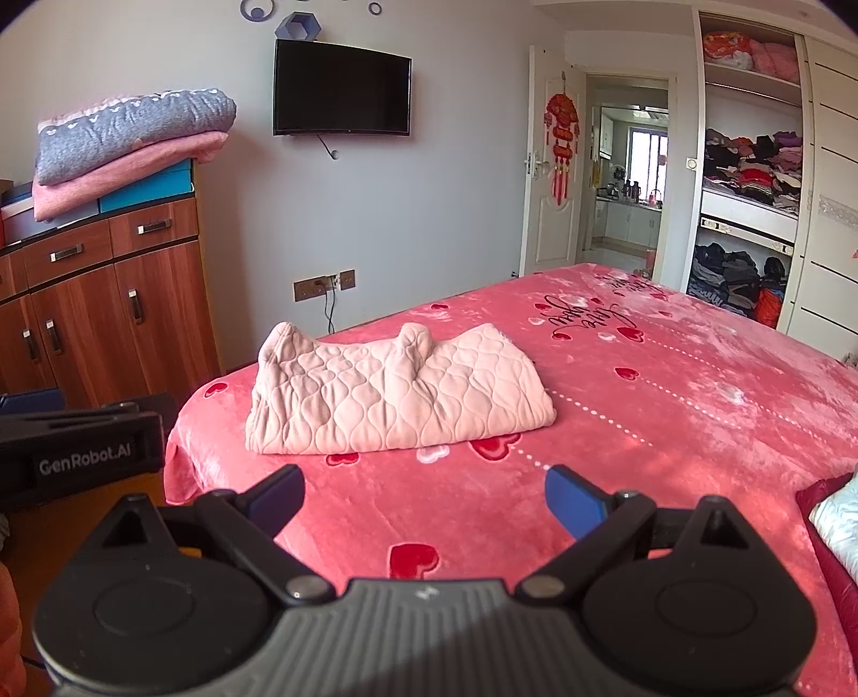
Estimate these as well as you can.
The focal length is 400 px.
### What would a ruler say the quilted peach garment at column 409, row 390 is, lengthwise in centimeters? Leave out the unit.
40.3

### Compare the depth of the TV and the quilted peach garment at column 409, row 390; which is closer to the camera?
quilted peach garment

